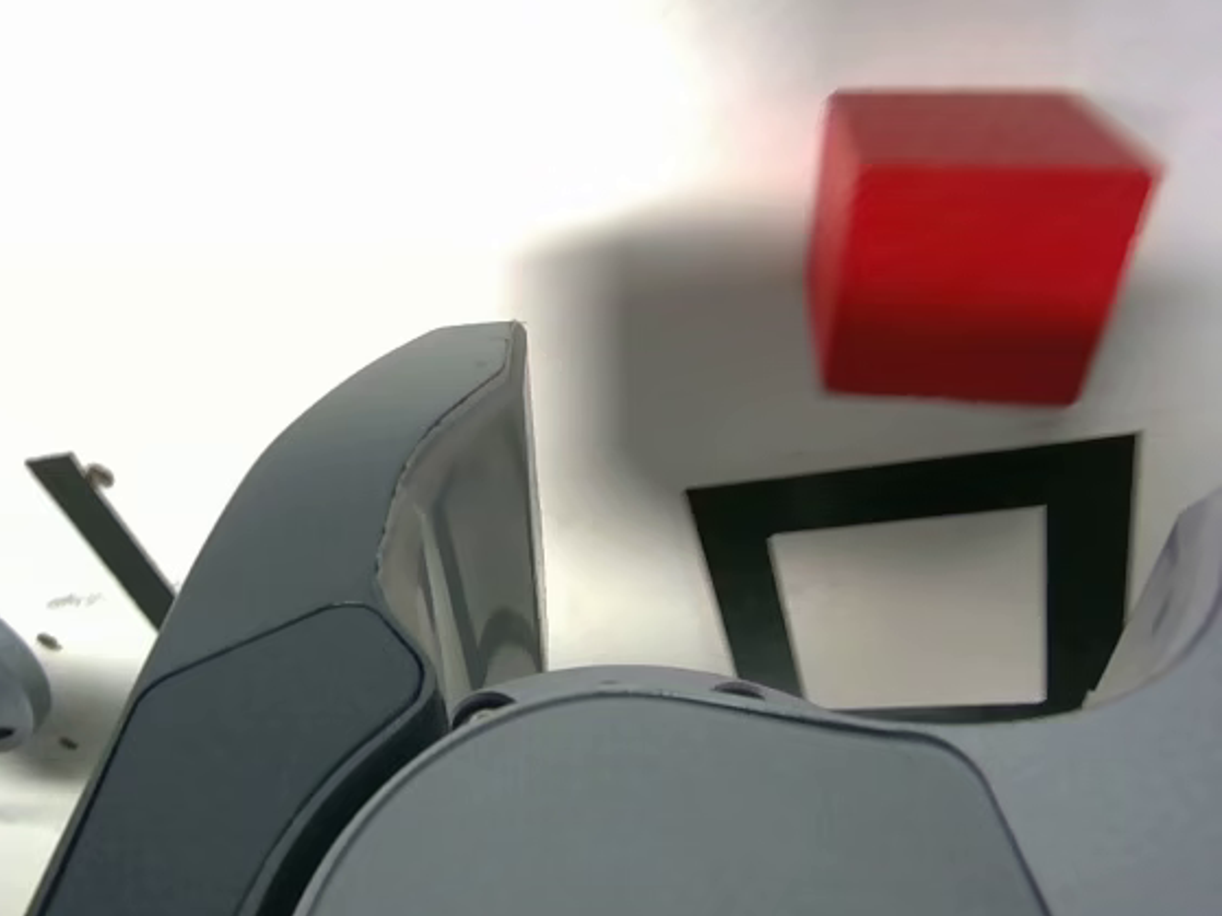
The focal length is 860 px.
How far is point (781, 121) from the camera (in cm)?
15.8
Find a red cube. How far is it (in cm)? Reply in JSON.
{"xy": [971, 245], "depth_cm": 12.3}
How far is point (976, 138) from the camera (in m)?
0.127
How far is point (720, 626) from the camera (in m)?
0.237
